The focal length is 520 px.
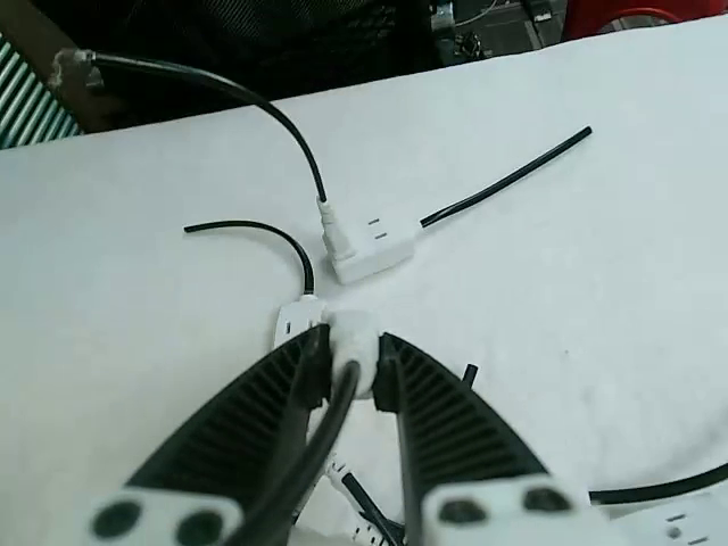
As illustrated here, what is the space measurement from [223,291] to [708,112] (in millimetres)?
318

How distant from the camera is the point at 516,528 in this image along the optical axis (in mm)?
70

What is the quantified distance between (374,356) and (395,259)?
0.178 metres

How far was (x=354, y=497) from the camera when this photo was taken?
0.220 m

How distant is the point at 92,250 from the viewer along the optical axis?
14.22 inches

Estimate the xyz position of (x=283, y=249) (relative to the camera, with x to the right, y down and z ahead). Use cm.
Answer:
(-4.6, -1.0, 32.4)

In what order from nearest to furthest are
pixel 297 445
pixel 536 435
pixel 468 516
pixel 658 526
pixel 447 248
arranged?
1. pixel 468 516
2. pixel 297 445
3. pixel 658 526
4. pixel 536 435
5. pixel 447 248

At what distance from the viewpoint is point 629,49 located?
36.4 cm

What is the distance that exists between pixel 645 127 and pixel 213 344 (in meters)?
0.292

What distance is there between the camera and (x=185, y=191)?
1.228ft

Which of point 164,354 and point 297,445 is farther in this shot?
point 164,354

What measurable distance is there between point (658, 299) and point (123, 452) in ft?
0.927

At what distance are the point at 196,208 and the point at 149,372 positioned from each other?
12.1cm

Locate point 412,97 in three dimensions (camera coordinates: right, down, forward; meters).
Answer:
(0.040, -0.124, 0.382)

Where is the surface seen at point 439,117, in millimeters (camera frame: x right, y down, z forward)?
(58, -104, 363)

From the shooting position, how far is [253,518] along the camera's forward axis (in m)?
0.075

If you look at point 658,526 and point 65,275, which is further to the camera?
point 65,275

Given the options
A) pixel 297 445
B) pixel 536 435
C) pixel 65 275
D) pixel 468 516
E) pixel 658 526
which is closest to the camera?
pixel 468 516

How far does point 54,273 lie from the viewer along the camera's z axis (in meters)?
0.357

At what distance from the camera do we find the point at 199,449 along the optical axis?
0.087m

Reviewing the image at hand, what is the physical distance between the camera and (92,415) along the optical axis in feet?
0.943

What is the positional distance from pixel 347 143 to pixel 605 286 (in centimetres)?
19.5

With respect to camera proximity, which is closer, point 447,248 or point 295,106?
point 447,248
